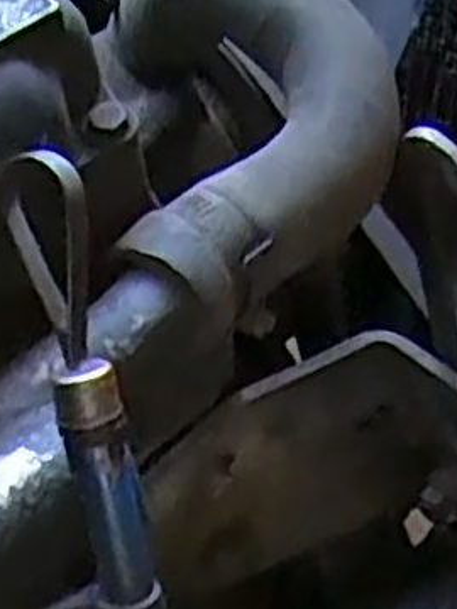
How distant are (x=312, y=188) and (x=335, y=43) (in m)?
0.051

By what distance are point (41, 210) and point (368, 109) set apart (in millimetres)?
118

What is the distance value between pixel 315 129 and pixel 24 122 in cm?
8.9

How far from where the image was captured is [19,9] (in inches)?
10.98

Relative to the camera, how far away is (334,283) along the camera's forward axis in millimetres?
442

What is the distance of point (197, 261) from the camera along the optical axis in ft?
0.980

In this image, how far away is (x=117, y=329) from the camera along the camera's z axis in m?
0.293

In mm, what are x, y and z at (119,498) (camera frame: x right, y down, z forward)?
(-25, 44, 254)

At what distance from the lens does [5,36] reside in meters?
0.275

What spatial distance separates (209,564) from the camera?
1.430ft

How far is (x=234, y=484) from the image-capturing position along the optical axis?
43.6 centimetres

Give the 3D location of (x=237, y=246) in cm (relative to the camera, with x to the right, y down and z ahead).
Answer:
(0.3, -1.6, 30.5)

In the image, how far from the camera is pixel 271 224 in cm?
30.9

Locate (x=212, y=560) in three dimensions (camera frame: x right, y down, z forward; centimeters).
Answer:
(-0.6, 10.0, 43.6)

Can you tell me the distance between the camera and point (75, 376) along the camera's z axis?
24.7cm
